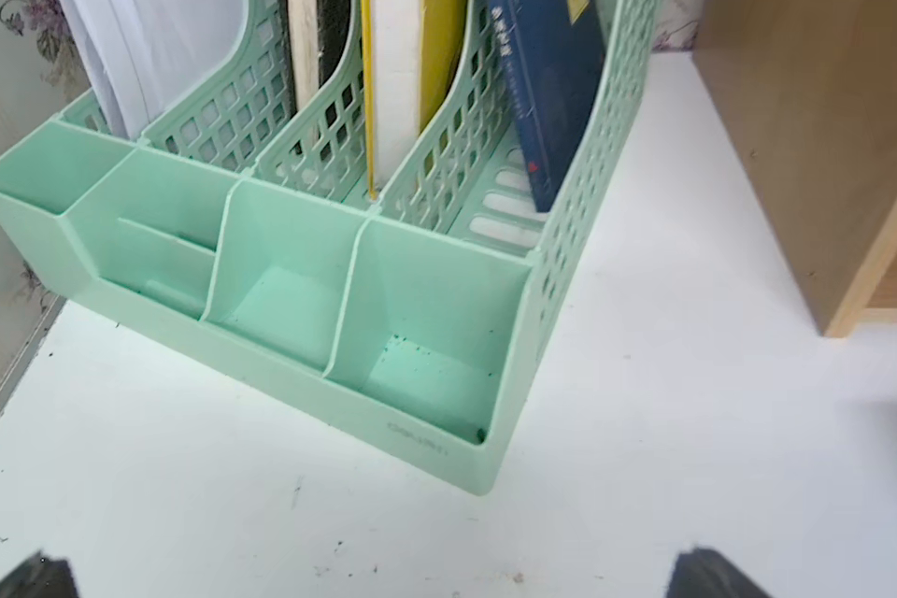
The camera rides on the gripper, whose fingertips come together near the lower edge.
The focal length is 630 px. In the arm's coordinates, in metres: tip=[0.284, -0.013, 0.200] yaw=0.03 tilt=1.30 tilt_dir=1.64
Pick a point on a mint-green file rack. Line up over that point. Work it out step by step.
Mint-green file rack: at (362, 292)
Where the gripper would land: below the image
Error right in the image ≈ -0.022 m
Error up in the image ≈ 0.175 m
Image right, in the arm's axes = (cos(yaw), sin(yaw)) = (cos(0.03), sin(0.03)) = (1.000, 0.030)
Image up, in the arm's axes = (-sin(yaw), cos(yaw)) = (-0.030, 1.000)
Move = error right · image right + error up · image up = -0.022 · (1.000, 0.030) + 0.175 · (-0.030, 1.000) = (-0.027, 0.174) m
New position = tip + move = (0.284, -0.013) + (-0.027, 0.174) = (0.257, 0.161) m
Length of the move = √((-0.027)² + 0.174²) = 0.176 m
Lined up to begin with (within 0.02 m)? 0.176 ≥ 0.02, so no
